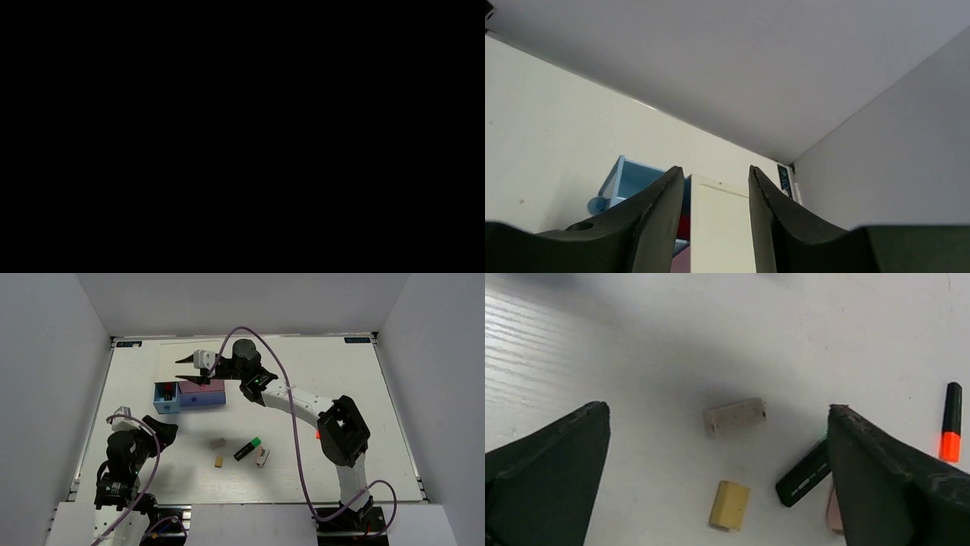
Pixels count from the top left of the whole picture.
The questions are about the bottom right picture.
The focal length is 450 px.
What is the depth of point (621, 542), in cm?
28.6
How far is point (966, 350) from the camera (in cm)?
65.6
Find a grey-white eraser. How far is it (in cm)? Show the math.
Position in the image: (734, 416)
Edge pixels: (731, 403), (738, 429)
Size in the image = √((738 - 731)² + (429 - 403)²) = 27 px
Real size ≈ 2.1 cm
Distance = focal length · real size / size in the image = 450 · 2.1 / 27 = 35.0 cm
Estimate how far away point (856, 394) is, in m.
0.466
